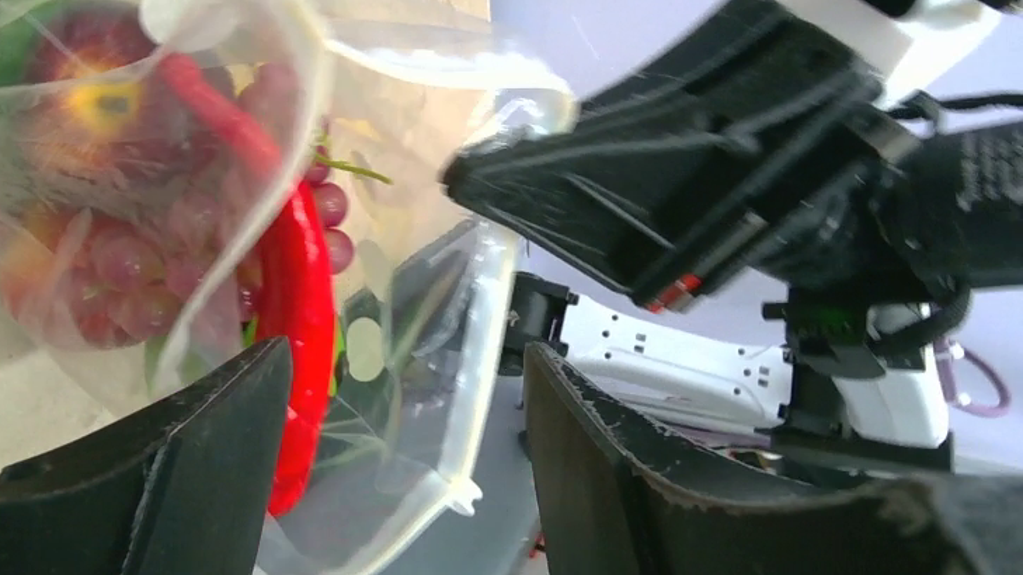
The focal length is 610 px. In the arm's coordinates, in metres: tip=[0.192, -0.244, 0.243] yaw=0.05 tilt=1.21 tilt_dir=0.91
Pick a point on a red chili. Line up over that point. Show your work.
Red chili: at (298, 313)
Where the gripper would land: (135, 311)
Gap right in the picture ~ 0.011 m
Gap up in the picture ~ 0.003 m
Picture right, in the arm's axes = (cos(yaw), sin(yaw)) = (cos(0.05), sin(0.05)) = (0.999, 0.050)
Picture up, in the arm's axes = (-sin(yaw), cos(yaw)) = (-0.050, 0.999)
Move = gap right * picture right + gap up * picture up = 0.011 * (0.999, 0.050) + 0.003 * (-0.050, 0.999) = (0.011, 0.004) m
New position = tip + move = (0.192, -0.244) + (0.011, 0.004) = (0.203, -0.240) m
Distance to move = sqrt(0.011**2 + 0.004**2) = 0.012 m
Already lined up (within 0.02 m)? 0.012 < 0.02, so yes
